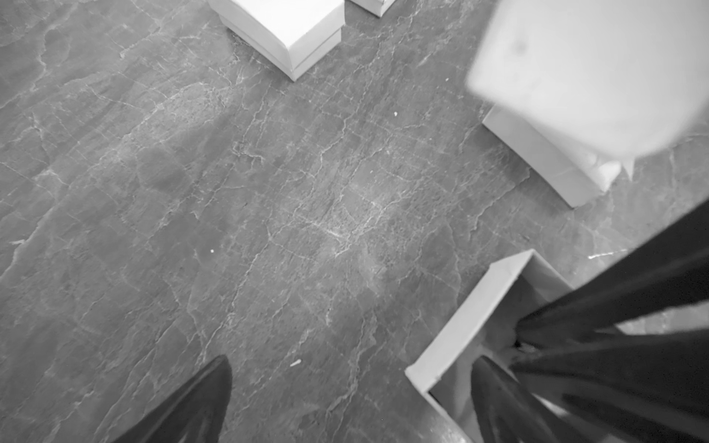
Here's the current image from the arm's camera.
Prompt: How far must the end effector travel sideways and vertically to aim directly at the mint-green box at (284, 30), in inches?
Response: 1.6 inches to the left and 4.6 inches up in the gripper frame.

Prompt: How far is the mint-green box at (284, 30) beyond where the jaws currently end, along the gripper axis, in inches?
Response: Estimated 4.6 inches.

